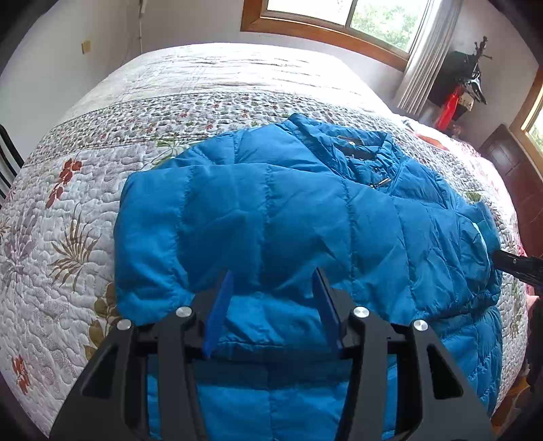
- farther from lens, pixel (265,195) or pixel (429,178): Pixel (429,178)
- camera-to-bright blue puffer jacket at (305,210) distance: 6.1 inches
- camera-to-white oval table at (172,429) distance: No white oval table in this image
